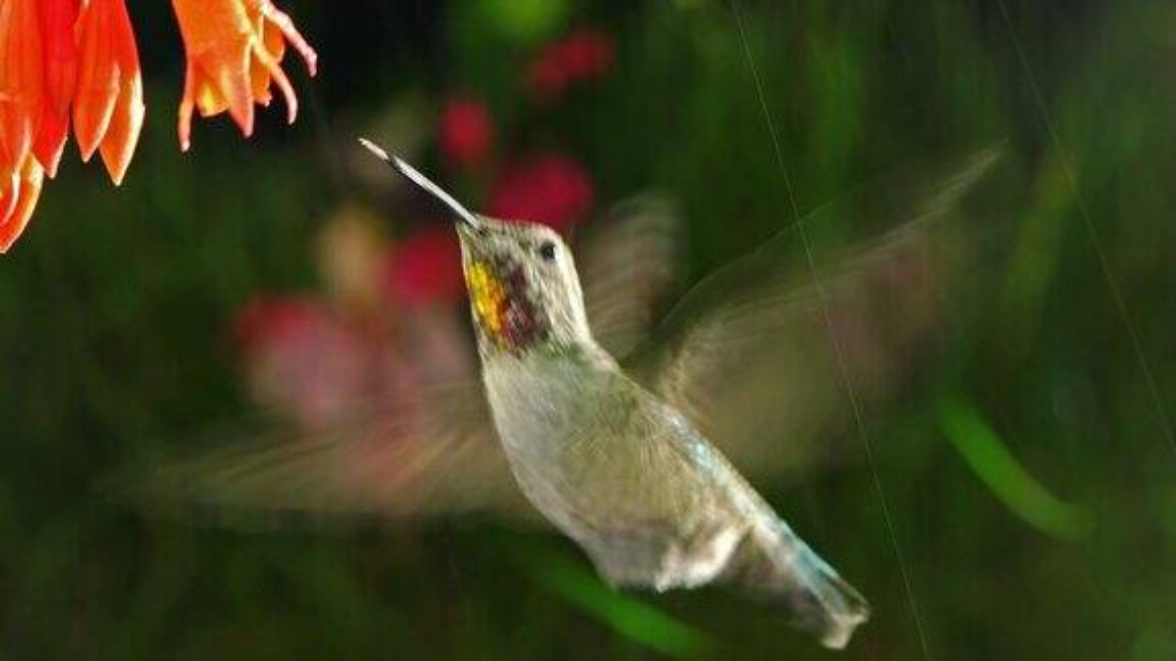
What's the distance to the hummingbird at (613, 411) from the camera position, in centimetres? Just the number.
37.8
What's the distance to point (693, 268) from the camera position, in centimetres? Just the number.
37.8
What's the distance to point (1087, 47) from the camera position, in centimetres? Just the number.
38.0
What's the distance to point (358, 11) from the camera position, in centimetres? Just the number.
38.2
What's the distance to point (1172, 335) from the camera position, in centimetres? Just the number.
38.1
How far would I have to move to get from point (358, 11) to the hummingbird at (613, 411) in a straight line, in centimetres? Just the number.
6.5
